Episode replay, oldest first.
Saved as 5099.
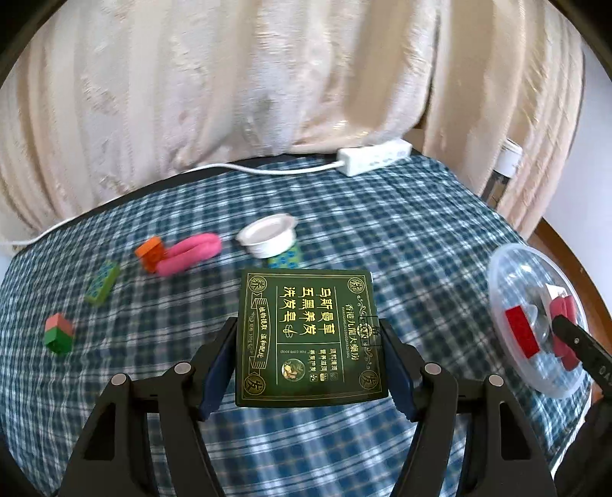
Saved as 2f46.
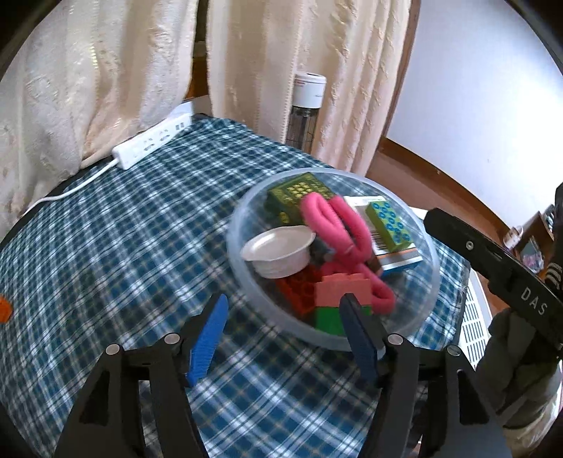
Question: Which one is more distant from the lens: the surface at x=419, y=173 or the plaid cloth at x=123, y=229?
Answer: The surface at x=419, y=173.

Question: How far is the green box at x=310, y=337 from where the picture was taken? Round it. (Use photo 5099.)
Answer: 4 inches.

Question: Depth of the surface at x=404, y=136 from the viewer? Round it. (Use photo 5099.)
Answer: 20 inches.

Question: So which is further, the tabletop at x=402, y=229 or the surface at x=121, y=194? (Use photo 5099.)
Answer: The surface at x=121, y=194.

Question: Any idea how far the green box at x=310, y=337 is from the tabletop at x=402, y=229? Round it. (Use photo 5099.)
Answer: 10 inches.

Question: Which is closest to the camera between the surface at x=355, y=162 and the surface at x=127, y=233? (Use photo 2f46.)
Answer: The surface at x=127, y=233.

